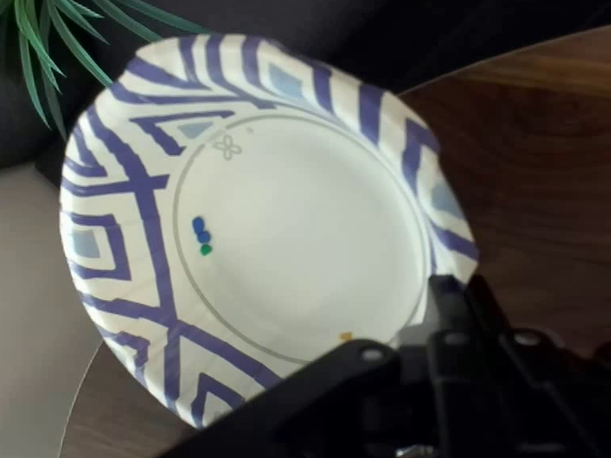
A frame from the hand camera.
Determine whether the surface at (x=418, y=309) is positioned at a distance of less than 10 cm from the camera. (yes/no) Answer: No
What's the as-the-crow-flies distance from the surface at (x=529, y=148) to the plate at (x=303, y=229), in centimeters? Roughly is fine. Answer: ~9 cm
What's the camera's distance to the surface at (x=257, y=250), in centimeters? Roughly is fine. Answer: ~23 cm
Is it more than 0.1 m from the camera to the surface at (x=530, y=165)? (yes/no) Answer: Yes
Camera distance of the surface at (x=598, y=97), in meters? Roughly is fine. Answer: ~0.21 m
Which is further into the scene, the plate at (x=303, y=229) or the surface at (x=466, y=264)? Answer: The plate at (x=303, y=229)
